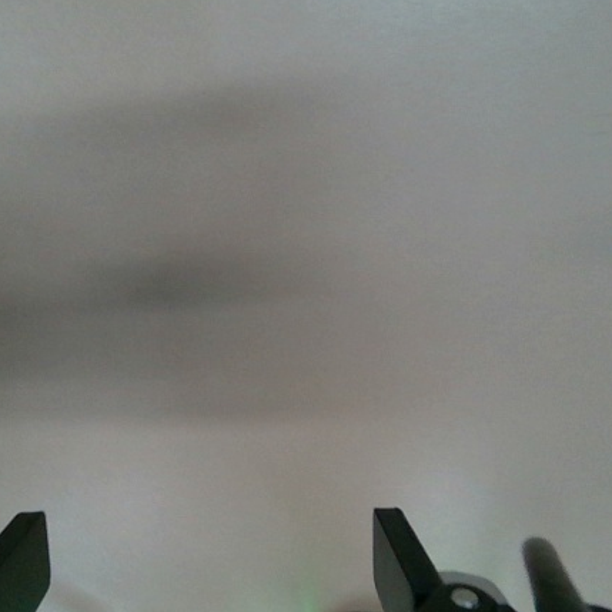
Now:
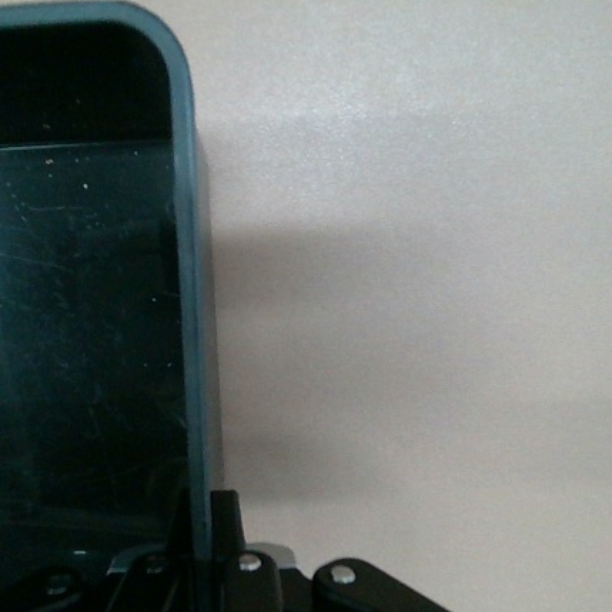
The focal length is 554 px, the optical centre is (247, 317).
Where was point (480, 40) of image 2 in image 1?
out of view
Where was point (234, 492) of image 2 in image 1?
on the gripper
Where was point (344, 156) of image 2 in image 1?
out of view
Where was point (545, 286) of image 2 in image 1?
out of view
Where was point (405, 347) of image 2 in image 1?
out of view
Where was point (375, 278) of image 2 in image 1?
out of view
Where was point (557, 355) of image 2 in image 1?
out of view
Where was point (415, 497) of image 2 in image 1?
out of view
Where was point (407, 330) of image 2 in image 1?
out of view
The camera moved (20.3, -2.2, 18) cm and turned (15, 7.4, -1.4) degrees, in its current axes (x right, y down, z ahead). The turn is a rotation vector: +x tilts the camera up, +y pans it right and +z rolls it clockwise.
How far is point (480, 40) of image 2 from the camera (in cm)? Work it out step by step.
Match in image 1: out of view, so can't triangulate
Depth by eye ≈ 18.3 cm
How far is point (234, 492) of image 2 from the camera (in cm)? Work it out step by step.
Match in image 1: it moves with the camera, so can't triangulate
Depth by eye ≈ 15.8 cm
